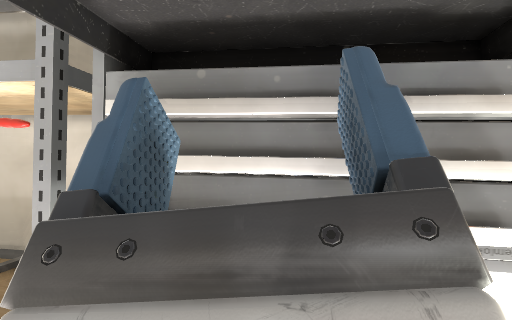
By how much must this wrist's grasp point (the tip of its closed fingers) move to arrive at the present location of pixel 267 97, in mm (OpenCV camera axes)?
(19, -63, 309)

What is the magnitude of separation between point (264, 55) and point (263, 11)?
5.82 inches

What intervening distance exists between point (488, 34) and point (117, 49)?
607 mm

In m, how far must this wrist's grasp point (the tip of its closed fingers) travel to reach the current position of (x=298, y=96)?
0.349

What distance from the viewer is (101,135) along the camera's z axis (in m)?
0.101

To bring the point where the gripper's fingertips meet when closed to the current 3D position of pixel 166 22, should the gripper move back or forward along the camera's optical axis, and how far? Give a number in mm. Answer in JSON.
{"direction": "forward", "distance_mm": 363}

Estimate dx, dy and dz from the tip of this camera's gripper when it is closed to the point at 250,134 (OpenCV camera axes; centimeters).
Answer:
(-0.6, -1.4, 34.7)

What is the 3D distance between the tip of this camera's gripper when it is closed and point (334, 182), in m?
0.351

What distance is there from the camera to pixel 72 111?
961mm

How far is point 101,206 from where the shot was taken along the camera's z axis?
0.088m

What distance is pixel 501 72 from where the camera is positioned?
0.421m

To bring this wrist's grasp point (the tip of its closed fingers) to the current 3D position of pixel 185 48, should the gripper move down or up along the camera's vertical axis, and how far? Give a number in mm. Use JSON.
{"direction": "up", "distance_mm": 190}

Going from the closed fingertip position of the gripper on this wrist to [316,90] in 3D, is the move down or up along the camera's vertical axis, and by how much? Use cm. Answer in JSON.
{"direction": "up", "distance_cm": 7.7}

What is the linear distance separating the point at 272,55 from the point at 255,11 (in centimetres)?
14.8

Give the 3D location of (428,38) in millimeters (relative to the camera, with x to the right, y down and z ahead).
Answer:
(292, -206, 535)

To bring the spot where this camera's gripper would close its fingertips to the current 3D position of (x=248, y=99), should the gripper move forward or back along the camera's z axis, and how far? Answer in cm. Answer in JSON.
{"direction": "forward", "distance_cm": 31.3}

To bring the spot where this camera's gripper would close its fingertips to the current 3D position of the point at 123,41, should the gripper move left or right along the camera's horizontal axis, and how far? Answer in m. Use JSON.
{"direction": "left", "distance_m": 0.223}

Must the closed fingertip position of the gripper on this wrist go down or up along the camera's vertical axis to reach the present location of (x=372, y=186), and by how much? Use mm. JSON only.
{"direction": "down", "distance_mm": 31}

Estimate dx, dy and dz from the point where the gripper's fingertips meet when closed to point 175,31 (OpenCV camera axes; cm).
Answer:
(-13.2, -19.0, 39.7)

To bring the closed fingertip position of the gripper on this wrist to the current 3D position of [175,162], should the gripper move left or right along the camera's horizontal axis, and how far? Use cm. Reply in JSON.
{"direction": "left", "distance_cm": 3.3}
